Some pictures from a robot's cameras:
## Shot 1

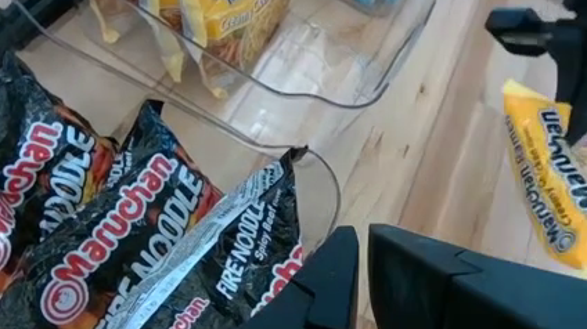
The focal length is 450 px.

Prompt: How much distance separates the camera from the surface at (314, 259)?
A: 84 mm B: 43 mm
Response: A

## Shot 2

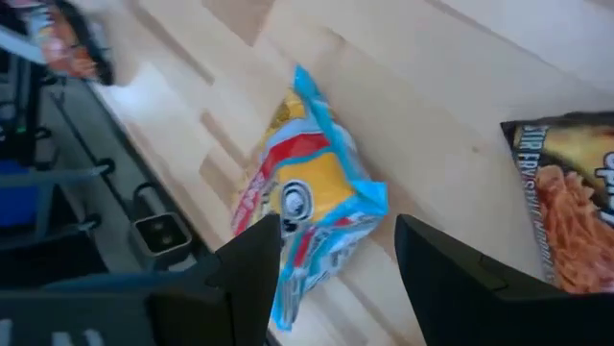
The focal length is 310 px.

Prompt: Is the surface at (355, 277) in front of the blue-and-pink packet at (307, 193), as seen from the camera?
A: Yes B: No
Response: B

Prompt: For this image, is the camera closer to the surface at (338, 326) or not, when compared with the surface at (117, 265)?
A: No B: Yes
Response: B

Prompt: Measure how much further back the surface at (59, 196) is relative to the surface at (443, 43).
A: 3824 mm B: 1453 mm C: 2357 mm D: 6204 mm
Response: C

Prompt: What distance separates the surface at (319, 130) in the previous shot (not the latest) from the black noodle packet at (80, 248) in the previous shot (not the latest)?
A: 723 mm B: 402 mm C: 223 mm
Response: C

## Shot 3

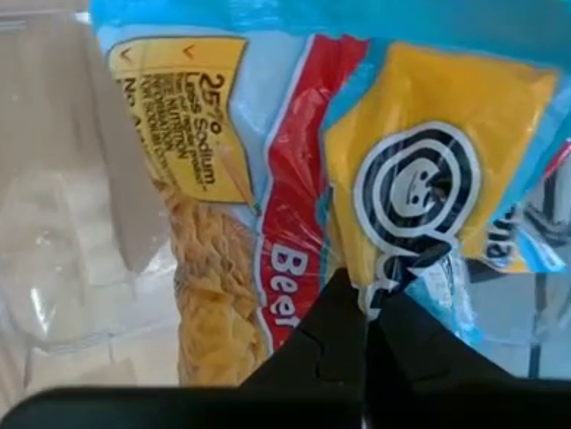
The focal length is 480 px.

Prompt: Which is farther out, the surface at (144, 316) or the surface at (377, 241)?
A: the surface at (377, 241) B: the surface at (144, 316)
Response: B

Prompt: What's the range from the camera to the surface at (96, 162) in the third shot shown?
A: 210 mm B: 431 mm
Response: A

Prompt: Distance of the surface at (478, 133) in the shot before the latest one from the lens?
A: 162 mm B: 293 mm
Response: A

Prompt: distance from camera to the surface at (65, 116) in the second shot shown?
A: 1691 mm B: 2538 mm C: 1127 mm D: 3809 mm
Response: B

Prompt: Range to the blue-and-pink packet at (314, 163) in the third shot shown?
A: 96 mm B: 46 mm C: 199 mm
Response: A

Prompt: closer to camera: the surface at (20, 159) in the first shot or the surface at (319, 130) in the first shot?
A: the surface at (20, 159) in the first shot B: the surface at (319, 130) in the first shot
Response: A

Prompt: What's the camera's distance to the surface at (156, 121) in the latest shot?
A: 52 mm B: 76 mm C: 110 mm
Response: C

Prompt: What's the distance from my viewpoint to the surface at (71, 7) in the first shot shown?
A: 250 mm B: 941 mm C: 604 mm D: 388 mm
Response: D

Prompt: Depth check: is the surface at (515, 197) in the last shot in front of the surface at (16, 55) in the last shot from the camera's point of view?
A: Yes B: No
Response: A

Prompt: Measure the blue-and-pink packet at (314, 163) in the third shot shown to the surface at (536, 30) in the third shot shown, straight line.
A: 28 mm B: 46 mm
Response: B

